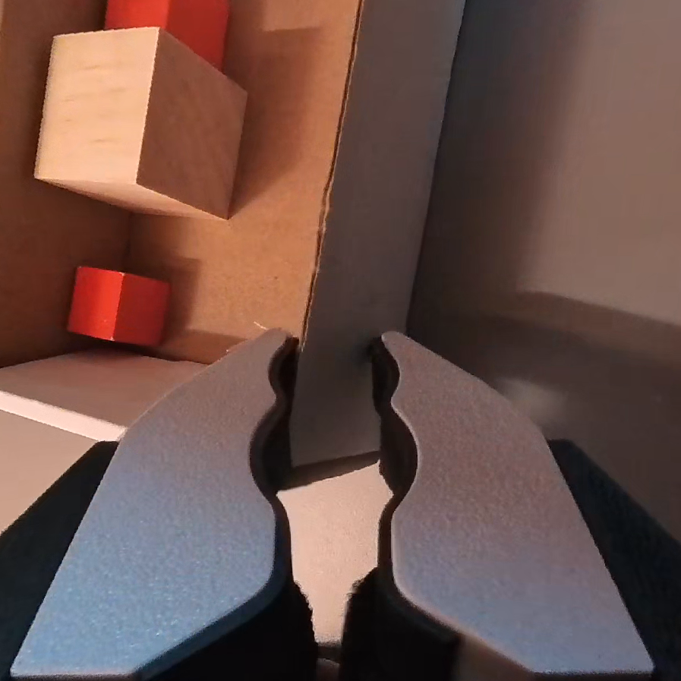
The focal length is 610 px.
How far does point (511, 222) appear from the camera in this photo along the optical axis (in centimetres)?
15.3

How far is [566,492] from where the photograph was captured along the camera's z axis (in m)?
0.08

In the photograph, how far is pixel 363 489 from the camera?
0.538 feet

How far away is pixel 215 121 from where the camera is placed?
0.585 feet

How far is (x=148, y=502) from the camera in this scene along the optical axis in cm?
8.2

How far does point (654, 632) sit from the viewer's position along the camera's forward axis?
64 mm

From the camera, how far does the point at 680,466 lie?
0.428ft

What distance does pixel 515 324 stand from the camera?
5.90 inches
